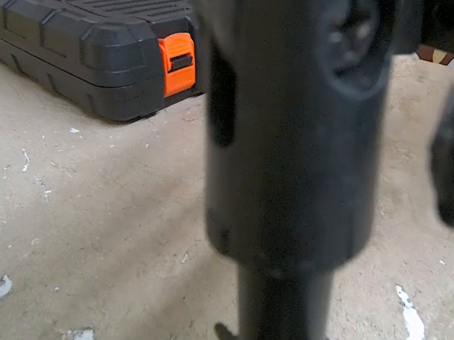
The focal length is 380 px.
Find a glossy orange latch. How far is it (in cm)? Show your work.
Location: (178, 46)
Opposite edges: (175, 34), (181, 90)
Size in the image = √((181 − 175)² + (90 − 34)²) = 56 px
True size ≈ 4.9 cm
Distance from the camera = focal length × true size / size in the image = 380 × 4.9 / 56 = 33.3 cm
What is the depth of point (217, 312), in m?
0.191
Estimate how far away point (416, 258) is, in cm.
23.3
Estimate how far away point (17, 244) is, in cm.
21.6
